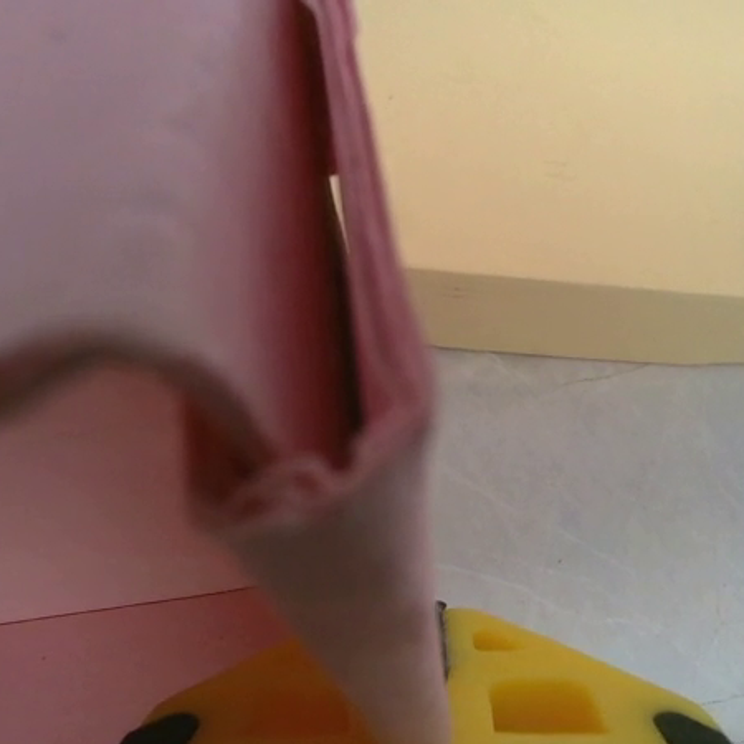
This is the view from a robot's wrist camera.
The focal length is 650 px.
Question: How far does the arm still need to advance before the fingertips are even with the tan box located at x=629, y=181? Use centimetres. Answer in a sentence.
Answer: Along the gripper's pointing direction, the tan box located at x=629, y=181 lies ahead of the fingertips by 9.1 cm.

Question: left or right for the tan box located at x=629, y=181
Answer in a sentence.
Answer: In this image, the tan box located at x=629, y=181 sits on the gripper's right.

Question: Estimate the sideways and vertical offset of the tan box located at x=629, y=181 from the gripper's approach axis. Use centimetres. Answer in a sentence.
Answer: The alignment correction needed for the tan box located at x=629, y=181 in the gripper's own frame is 4.9 cm to the right and 5.1 cm up.

